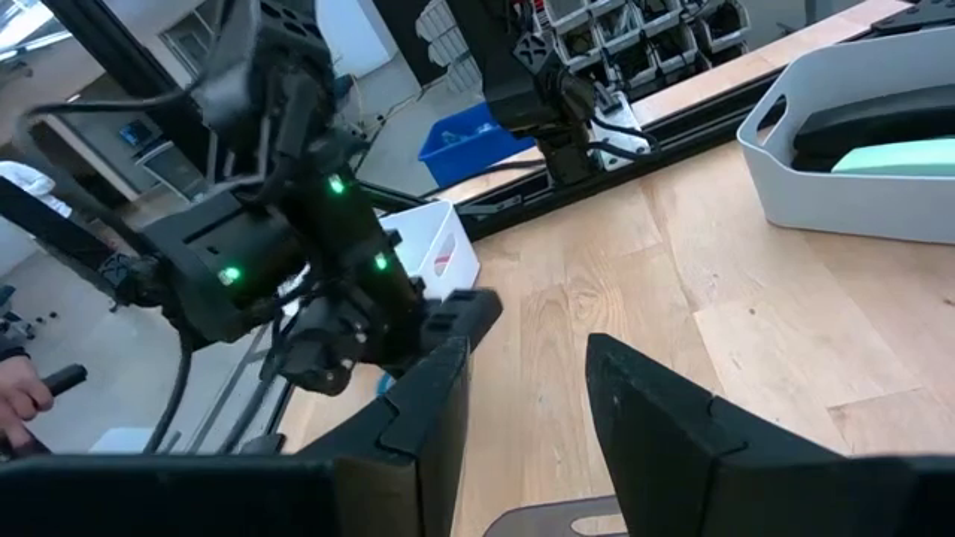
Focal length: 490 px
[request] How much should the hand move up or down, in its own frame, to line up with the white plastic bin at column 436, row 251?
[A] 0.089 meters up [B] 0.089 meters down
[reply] B
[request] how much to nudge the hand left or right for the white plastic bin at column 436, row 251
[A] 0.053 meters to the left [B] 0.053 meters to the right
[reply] A
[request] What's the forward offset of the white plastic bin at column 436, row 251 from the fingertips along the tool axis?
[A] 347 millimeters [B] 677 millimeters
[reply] A
